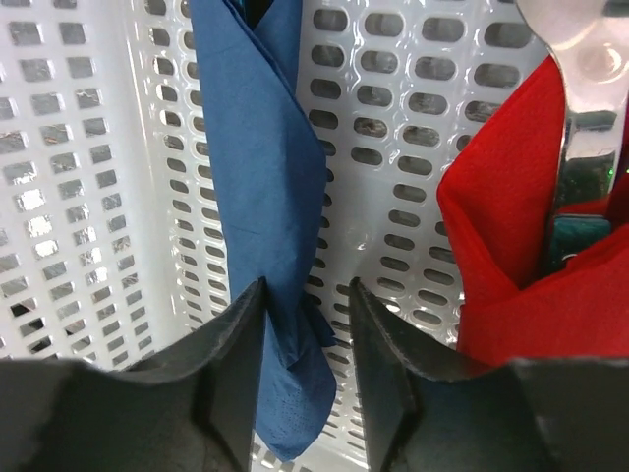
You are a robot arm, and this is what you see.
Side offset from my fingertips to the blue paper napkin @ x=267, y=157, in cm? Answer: About 1.1 cm left, I think.
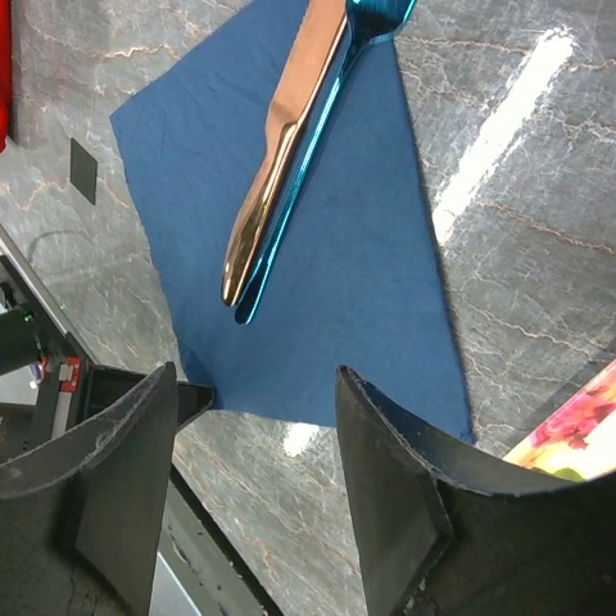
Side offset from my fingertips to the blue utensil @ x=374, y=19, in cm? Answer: About 4.3 cm right, I think.
